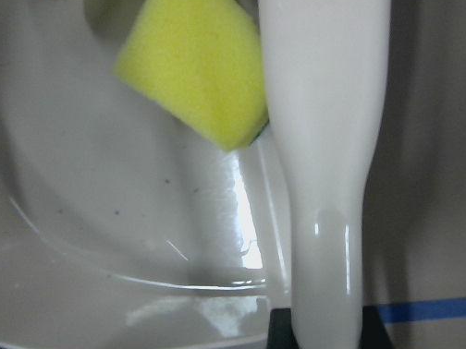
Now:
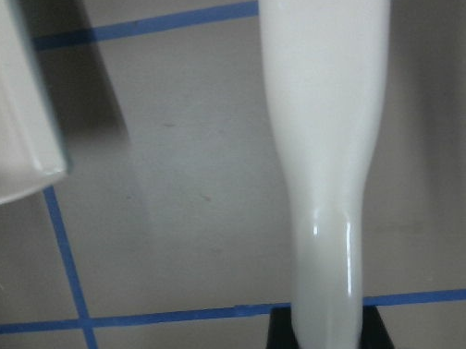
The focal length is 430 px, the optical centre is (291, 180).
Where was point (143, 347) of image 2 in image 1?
out of view
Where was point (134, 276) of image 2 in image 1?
out of view
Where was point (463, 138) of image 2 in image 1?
out of view
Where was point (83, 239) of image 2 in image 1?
out of view
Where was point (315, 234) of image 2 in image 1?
moved
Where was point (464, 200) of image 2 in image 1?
out of view
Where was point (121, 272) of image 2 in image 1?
out of view
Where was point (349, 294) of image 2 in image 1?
moved
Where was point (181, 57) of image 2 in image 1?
out of view
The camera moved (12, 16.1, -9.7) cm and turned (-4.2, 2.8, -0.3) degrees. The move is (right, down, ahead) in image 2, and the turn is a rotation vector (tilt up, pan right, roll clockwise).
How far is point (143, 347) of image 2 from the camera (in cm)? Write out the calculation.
Match in image 1: out of view, so can't triangulate
Depth ≈ 38.2 cm
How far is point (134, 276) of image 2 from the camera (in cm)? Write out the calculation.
Match in image 1: out of view, so can't triangulate
Depth ≈ 36.3 cm
